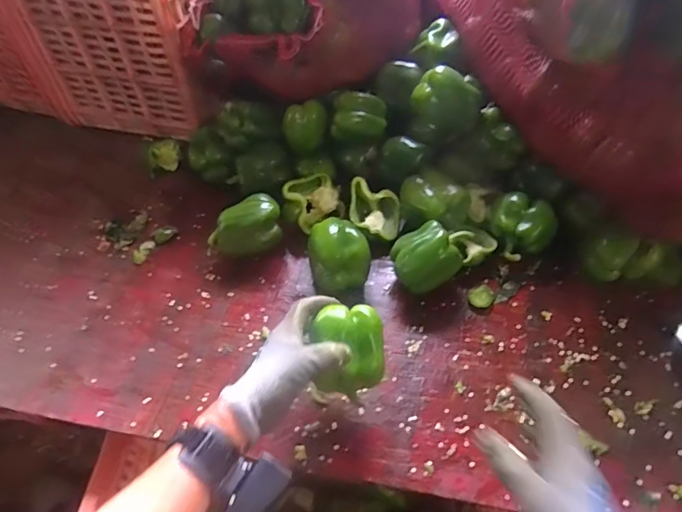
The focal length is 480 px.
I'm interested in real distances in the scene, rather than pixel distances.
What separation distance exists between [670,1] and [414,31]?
0.380 metres

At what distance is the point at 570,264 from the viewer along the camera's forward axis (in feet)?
2.161

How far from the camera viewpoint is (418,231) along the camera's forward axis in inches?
23.99

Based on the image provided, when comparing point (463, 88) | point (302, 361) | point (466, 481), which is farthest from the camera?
point (463, 88)

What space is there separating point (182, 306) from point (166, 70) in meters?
0.388

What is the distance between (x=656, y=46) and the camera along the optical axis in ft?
1.707

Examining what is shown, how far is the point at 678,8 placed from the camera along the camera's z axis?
499mm

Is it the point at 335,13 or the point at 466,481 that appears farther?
the point at 335,13

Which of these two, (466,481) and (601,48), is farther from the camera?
(601,48)

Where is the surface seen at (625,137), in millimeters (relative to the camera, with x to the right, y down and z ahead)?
(321, -133, 537)

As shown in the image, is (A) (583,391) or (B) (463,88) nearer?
(A) (583,391)

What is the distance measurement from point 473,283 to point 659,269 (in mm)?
247

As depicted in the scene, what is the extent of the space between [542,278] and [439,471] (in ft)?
0.988

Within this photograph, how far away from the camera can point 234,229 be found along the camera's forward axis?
0.632 metres

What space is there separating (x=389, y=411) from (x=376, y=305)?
5.66 inches

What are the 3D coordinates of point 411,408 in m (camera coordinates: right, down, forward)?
(0.078, 0.169, 0.529)

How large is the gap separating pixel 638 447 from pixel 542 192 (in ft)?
1.141

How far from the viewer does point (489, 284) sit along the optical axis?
25.15 inches

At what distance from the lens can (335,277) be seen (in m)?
0.606

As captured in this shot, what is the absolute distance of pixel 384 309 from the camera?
0.618 metres

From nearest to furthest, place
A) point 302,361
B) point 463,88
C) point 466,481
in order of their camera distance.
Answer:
point 302,361 → point 466,481 → point 463,88

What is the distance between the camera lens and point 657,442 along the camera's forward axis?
19.88 inches

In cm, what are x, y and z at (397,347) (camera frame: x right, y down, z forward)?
(6.9, 11.1, 57.8)
